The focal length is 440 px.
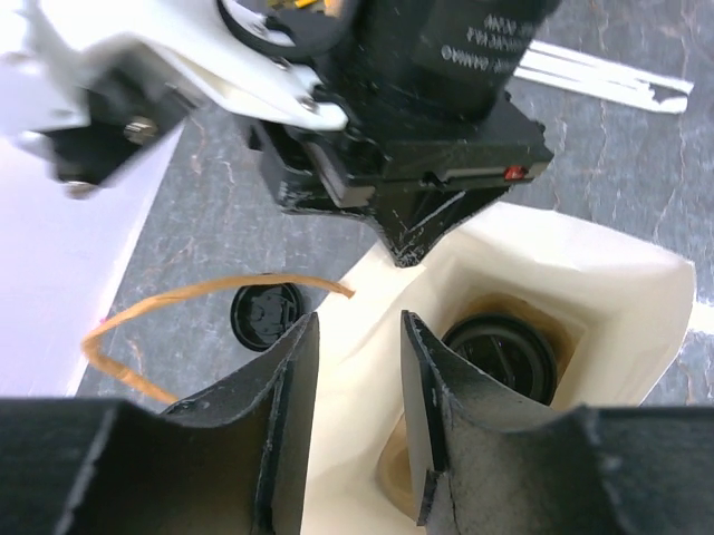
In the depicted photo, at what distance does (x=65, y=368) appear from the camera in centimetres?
60.6

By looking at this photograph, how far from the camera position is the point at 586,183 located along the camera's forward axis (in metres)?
0.44

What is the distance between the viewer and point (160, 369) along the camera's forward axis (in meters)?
0.57

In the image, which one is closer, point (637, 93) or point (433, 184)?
point (433, 184)

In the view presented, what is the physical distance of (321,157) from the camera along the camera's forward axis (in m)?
0.12

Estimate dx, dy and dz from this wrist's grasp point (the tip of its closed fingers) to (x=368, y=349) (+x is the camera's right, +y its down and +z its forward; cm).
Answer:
(0.5, 2.9, 11.2)

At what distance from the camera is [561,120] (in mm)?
464

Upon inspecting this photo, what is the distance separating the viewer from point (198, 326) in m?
0.57

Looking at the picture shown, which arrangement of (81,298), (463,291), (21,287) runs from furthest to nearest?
(81,298) → (21,287) → (463,291)

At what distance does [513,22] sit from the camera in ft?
0.37

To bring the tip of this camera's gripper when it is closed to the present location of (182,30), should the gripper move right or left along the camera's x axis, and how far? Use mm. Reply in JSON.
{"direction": "left", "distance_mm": 42}

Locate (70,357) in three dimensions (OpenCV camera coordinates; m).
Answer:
(-0.413, 0.125, 0.610)

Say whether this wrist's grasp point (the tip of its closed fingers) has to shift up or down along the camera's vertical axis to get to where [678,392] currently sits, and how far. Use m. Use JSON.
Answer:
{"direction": "down", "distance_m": 0.090}

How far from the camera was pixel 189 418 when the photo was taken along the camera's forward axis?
0.218 feet

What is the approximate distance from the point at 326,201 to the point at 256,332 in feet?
1.34

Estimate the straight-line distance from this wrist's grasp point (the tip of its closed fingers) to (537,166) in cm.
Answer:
8.6

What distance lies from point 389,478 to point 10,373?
49.4cm

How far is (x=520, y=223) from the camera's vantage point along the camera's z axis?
22.7cm

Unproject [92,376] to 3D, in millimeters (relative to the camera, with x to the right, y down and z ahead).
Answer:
(-383, 152, 611)

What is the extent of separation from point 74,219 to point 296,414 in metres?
0.60

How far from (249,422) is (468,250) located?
0.21 metres

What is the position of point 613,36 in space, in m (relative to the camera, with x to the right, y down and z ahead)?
(0.269, -0.251, 0.466)

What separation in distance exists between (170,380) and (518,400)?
57.3 centimetres

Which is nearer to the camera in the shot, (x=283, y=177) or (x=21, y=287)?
(x=283, y=177)

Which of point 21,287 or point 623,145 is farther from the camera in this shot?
point 21,287

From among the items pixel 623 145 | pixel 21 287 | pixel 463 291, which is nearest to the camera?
pixel 463 291

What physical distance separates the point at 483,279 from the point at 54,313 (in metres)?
0.57
